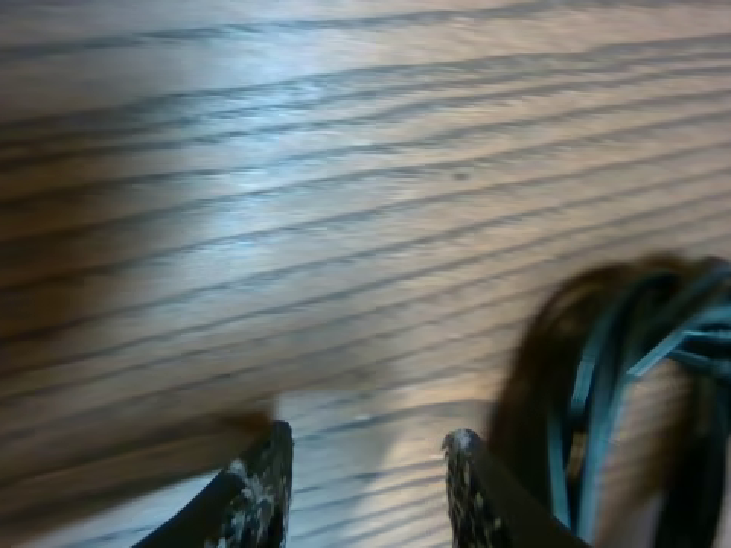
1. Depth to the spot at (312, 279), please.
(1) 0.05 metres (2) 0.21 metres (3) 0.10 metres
(3) 0.10 metres
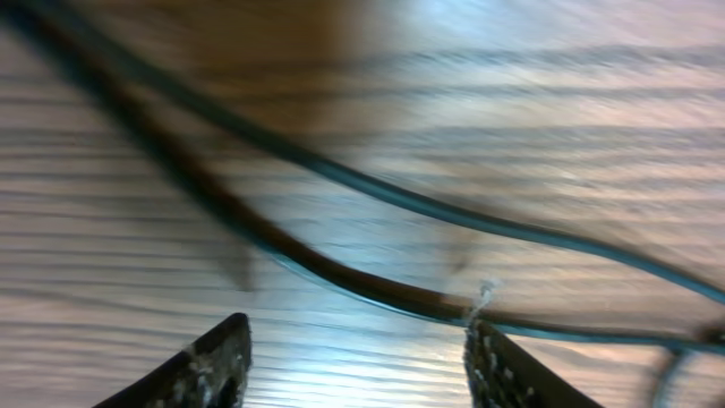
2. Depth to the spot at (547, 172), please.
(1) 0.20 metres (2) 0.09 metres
(2) 0.09 metres
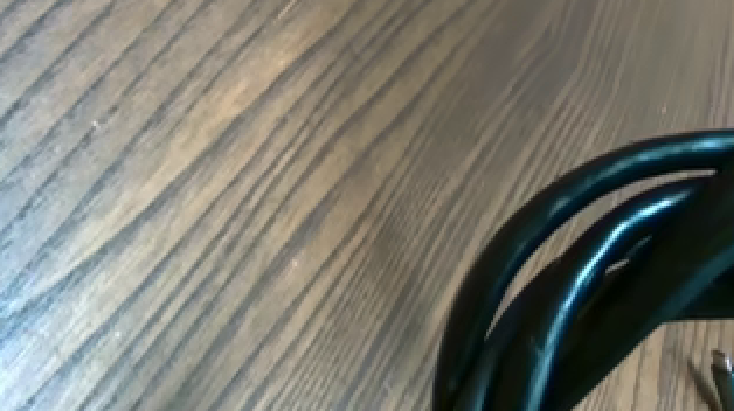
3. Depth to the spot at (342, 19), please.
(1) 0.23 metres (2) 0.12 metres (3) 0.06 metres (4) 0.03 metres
(1) 0.23 metres
